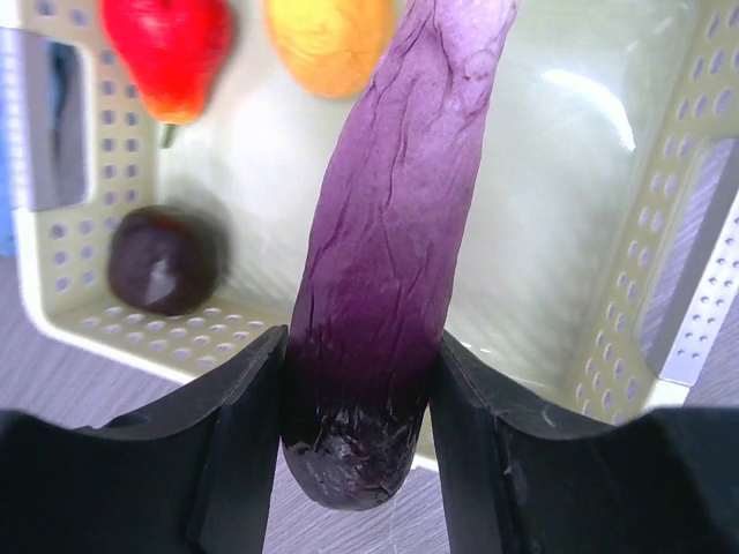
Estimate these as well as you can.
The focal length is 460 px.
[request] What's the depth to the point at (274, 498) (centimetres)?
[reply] 33.0
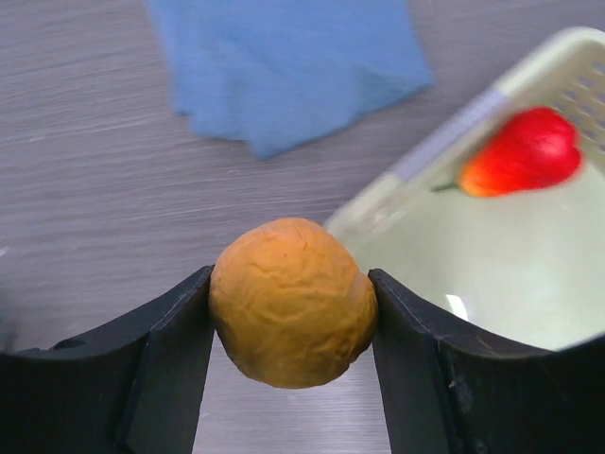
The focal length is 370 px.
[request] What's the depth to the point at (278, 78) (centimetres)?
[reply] 29.8
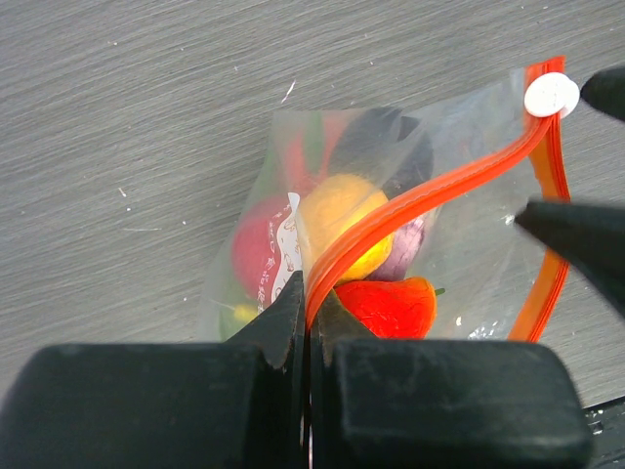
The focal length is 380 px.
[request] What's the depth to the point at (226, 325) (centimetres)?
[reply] 36.2
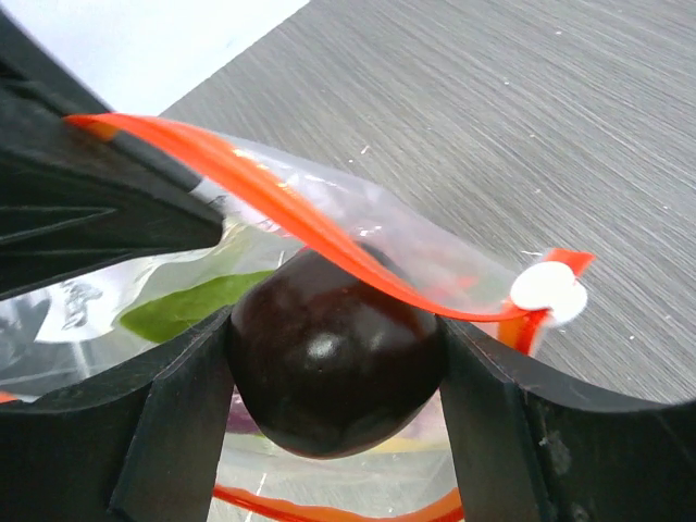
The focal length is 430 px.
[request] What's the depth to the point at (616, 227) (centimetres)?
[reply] 31.5
